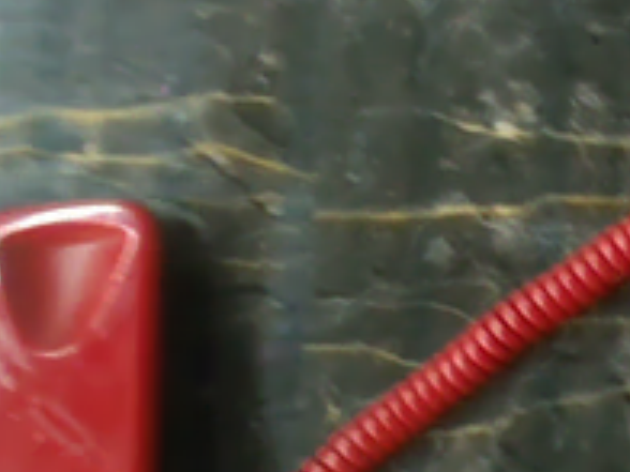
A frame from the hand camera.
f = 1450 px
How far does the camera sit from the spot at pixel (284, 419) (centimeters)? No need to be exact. around 45 cm
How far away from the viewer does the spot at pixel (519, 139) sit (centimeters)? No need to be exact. around 44 cm
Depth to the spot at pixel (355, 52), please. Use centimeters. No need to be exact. around 46 cm
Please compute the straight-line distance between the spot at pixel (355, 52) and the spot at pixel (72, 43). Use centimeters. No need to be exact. around 9 cm
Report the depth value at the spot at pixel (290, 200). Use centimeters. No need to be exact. around 46 cm
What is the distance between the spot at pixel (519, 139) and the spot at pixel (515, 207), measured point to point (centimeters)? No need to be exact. around 2 cm
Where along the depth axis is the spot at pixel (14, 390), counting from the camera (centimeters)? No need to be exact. around 44 cm
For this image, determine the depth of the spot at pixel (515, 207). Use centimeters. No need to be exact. around 44 cm
